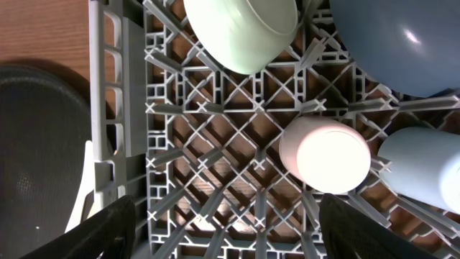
Is a mint bowl in the frame? True or false? -> True
The rack at 118,108 sideways from the fingers: how far in inches? -> Left by 5.0 in
